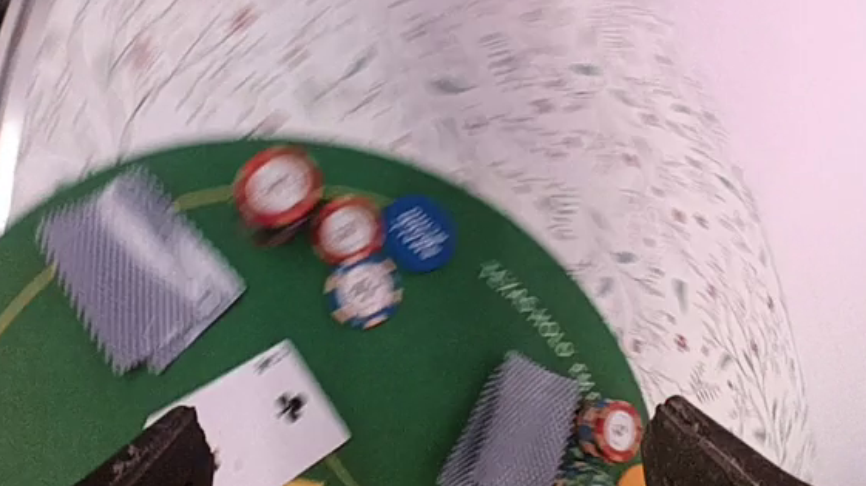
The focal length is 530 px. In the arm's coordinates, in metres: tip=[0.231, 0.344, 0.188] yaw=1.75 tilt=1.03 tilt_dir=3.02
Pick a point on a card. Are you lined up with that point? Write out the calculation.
Card: at (269, 420)
Spot straight below the gripper: (270, 436)
Offset right in the image ≈ -0.002 m
Offset up in the image ≈ 0.008 m
Image right, in the arm's axes = (cos(yaw), sin(yaw)) = (cos(1.75), sin(1.75)) = (-0.178, 0.984)
Image up, in the arm's axes = (-sin(yaw), cos(yaw)) = (-0.984, -0.178)
Move = offset right · image right + offset up · image up = -0.002 · (-0.178, 0.984) + 0.008 · (-0.984, -0.178) = (-0.008, -0.003) m
Goal = tip + move = (0.231, 0.344) + (-0.008, -0.003) = (0.223, 0.341) m
Distance to move = √((-0.008)² + (-0.003)²) = 0.009 m
Lined up (within 0.02 m)? 0.009 < 0.02, so yes
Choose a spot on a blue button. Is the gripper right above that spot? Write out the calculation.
Blue button: at (420, 243)
Spot straight below the gripper: (270, 436)
Offset right in the image ≈ 0.082 m
Offset up in the image ≈ 0.117 m
Image right, in the arm's axes = (cos(yaw), sin(yaw)) = (cos(1.75), sin(1.75)) = (-0.178, 0.984)
Image up, in the arm's axes = (-sin(yaw), cos(yaw)) = (-0.984, -0.178)
Move = offset right · image right + offset up · image up = 0.082 · (-0.178, 0.984) + 0.117 · (-0.984, -0.178) = (-0.130, 0.060) m
Goal = tip + move = (0.231, 0.344) + (-0.130, 0.060) = (0.101, 0.404) m
Distance to move = √((-0.130)² + 0.060²) = 0.143 m
Lined up (within 0.02 m)? 0.143 ≥ 0.02, so no
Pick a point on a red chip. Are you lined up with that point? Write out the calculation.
Red chip: at (280, 187)
Spot straight below the gripper: (270, 436)
Offset right in the image ≈ -0.011 m
Offset up in the image ≈ 0.121 m
Image right, in the arm's axes = (cos(yaw), sin(yaw)) = (cos(1.75), sin(1.75)) = (-0.178, 0.984)
Image up, in the arm's axes = (-sin(yaw), cos(yaw)) = (-0.984, -0.178)
Move = offset right · image right + offset up · image up = -0.011 · (-0.178, 0.984) + 0.121 · (-0.984, -0.178) = (-0.117, -0.032) m
Goal = tip + move = (0.231, 0.344) + (-0.117, -0.032) = (0.114, 0.312) m
Distance to move = √((-0.117)² + (-0.032)²) = 0.121 m
Lined up (within 0.02 m)? 0.121 ≥ 0.02, so no
